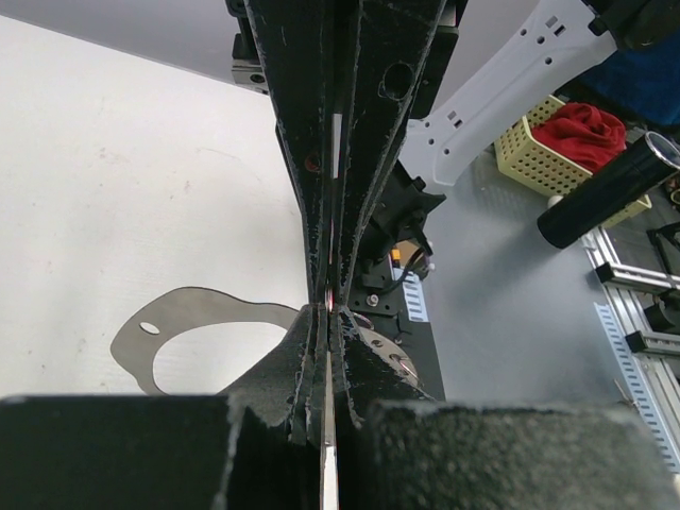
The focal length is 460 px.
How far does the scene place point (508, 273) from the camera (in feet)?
2.26

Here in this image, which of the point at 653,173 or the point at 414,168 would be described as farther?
the point at 653,173

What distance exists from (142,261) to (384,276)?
0.28m

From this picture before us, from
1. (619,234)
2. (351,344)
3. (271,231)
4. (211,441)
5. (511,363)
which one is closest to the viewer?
(211,441)

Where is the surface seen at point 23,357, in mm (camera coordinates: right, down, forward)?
(-256, 83, 366)

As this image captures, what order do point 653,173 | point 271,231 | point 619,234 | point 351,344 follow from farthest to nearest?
point 619,234 → point 653,173 → point 271,231 → point 351,344

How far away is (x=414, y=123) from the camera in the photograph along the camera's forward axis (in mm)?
467

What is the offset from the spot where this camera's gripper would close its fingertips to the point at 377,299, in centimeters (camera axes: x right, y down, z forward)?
(4.8, 3.3, 39.9)

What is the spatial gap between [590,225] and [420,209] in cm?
39.1

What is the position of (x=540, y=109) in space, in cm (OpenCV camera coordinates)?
(39.4, -28.5, 90.8)

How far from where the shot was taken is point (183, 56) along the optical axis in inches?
25.10

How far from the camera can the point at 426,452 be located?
31 millimetres

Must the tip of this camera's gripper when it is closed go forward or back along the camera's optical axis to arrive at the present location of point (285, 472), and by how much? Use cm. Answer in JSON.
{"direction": "back", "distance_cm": 9.7}

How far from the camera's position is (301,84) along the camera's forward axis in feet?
0.41

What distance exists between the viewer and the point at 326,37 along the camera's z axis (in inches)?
4.68

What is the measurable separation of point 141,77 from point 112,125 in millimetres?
100

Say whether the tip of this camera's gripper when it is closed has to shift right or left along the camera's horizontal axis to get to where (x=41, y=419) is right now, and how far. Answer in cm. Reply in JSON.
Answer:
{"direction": "left", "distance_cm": 1.8}

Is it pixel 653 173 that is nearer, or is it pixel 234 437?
pixel 234 437

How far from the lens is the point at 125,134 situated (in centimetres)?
52.8

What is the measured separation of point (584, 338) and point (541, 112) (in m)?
0.46

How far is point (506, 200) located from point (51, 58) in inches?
27.25

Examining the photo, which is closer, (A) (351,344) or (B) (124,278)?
(A) (351,344)

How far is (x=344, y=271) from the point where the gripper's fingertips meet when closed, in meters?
0.02

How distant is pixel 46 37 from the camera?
55.5cm

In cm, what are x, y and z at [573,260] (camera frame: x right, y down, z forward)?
(39.4, 1.0, 78.0)

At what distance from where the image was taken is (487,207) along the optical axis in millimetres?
756

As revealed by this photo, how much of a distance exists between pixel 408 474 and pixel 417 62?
0.11 m
